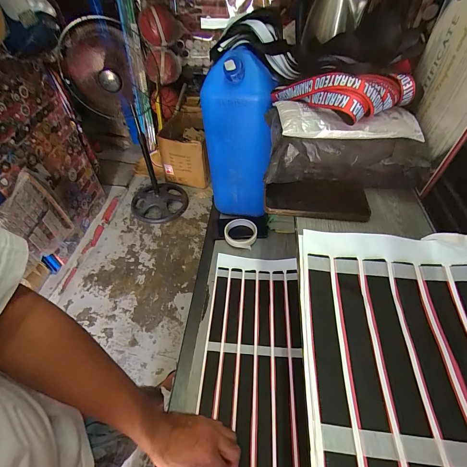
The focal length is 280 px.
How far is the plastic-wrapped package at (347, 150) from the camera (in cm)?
47.1
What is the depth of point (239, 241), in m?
0.768
